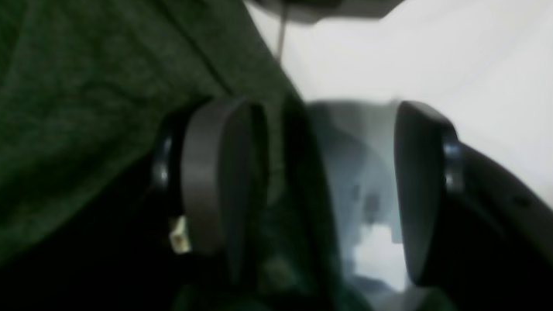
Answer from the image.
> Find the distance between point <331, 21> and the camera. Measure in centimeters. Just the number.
12.4
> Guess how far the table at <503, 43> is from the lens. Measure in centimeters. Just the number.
11.8
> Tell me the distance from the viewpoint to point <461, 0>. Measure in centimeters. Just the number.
11.6
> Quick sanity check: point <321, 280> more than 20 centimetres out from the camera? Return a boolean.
false
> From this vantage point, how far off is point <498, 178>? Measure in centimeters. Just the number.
7.7
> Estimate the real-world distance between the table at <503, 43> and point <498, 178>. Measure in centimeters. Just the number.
6.0
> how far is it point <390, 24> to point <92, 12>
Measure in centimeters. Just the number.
8.6
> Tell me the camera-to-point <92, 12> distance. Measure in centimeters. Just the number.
12.9
